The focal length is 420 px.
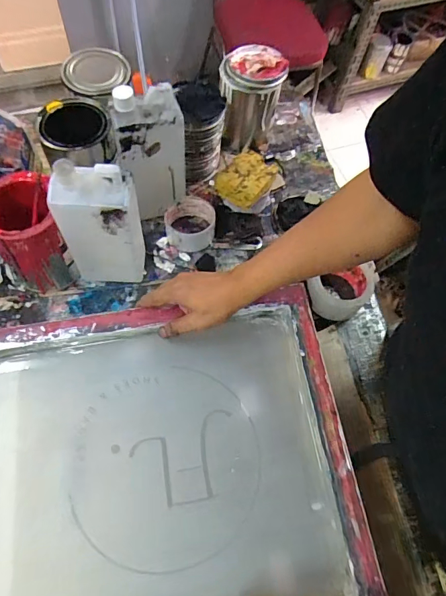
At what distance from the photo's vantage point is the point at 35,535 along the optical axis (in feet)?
1.611

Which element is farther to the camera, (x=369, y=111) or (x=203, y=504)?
(x=369, y=111)

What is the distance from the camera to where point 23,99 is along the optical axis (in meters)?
1.995

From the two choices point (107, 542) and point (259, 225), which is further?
point (259, 225)

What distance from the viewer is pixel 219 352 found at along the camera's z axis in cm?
59.4

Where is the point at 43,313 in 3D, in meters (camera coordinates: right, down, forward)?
(-0.278, 0.025, 0.648)

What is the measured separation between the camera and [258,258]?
0.526m

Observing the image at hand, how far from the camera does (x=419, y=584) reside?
1.738 ft

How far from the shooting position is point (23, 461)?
1.707 feet

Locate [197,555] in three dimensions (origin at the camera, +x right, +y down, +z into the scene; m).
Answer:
(-0.030, 0.300, 0.486)

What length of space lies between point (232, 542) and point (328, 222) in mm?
393

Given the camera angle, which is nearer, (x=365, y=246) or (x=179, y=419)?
(x=365, y=246)

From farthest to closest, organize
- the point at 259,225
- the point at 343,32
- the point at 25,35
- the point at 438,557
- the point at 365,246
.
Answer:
1. the point at 343,32
2. the point at 25,35
3. the point at 259,225
4. the point at 438,557
5. the point at 365,246

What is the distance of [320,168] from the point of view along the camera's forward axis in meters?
0.836

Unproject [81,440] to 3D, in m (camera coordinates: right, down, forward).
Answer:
(-0.182, 0.184, 0.537)

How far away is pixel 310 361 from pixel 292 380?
0.151 ft

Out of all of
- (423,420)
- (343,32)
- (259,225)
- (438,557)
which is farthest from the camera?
(343,32)

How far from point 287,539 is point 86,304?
17.16 inches

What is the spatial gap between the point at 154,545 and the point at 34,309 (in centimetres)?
38.0

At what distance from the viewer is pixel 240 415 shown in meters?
0.556

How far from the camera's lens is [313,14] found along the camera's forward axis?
196.2 centimetres

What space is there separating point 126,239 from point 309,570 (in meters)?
0.463

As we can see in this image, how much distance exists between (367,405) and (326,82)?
6.342ft
